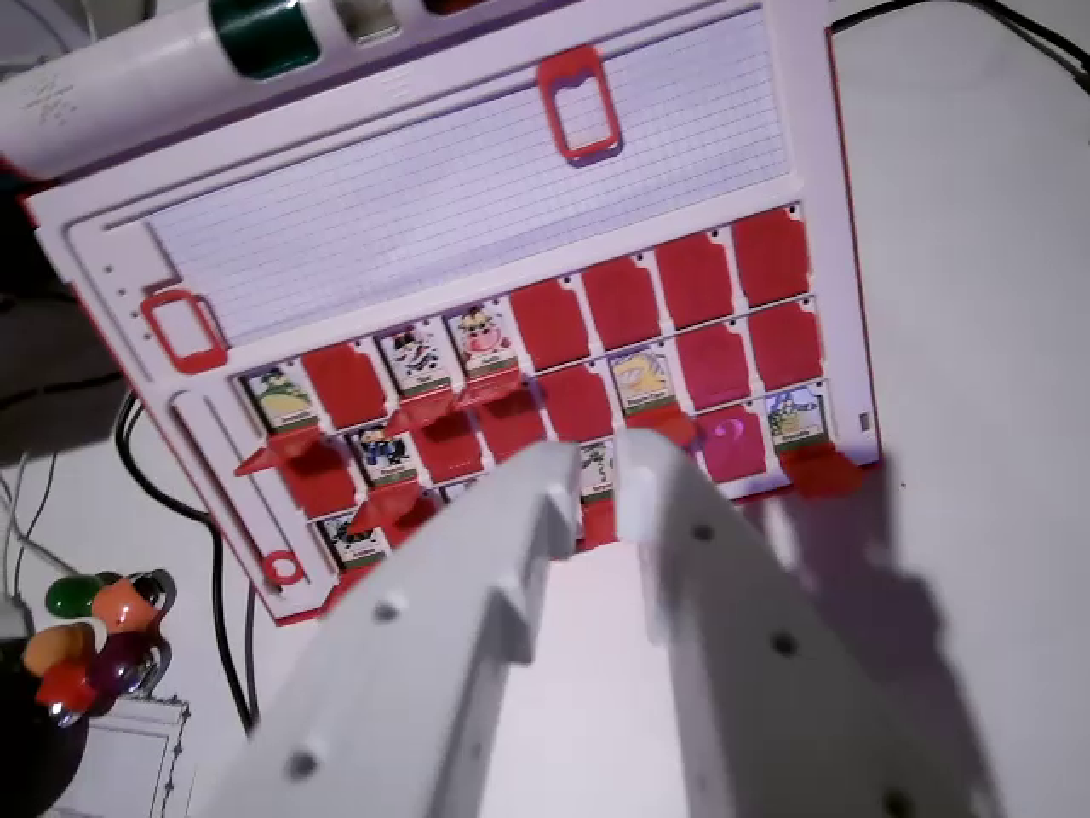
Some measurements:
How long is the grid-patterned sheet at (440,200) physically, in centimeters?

23.9 centimeters

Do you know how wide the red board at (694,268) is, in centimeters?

2.8 centimeters

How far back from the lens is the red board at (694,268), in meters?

0.241 meters

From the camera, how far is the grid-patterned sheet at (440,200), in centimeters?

23.1 centimeters

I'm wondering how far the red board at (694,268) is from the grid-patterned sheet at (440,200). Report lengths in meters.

0.105 meters

